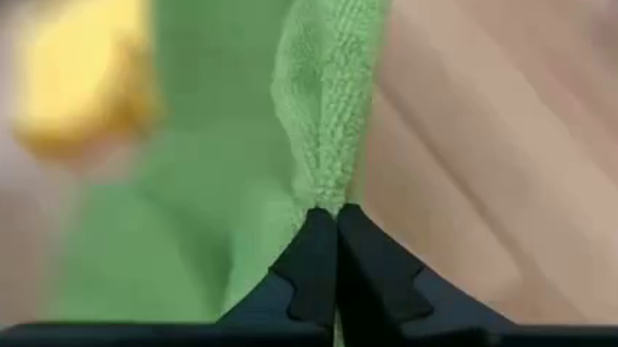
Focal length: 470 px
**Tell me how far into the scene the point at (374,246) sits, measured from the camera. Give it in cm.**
8.3 cm.

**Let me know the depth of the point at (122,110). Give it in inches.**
13.6 in.

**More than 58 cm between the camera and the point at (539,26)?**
No.

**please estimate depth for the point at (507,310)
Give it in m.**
0.231 m.

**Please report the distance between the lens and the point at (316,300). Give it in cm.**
6.4 cm.

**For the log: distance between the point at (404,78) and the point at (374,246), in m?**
0.225 m.

